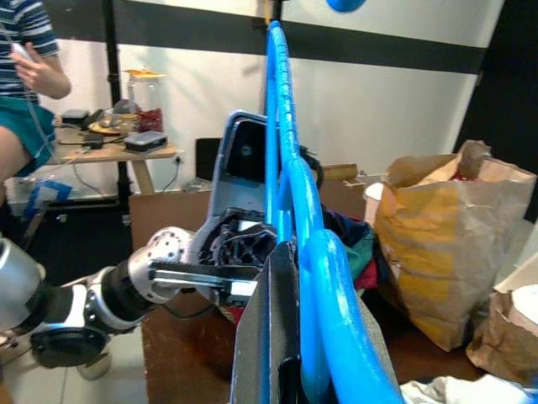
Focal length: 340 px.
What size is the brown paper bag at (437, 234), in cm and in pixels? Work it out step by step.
Physical span ≈ 30.1 cm
Edges: (405, 309), (477, 142)
Span in pixels = sqrt((477 - 405)^2 + (309 - 142)^2) = 182 px
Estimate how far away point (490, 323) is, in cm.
47.7
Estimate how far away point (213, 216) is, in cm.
23.0
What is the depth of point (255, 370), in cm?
6.5
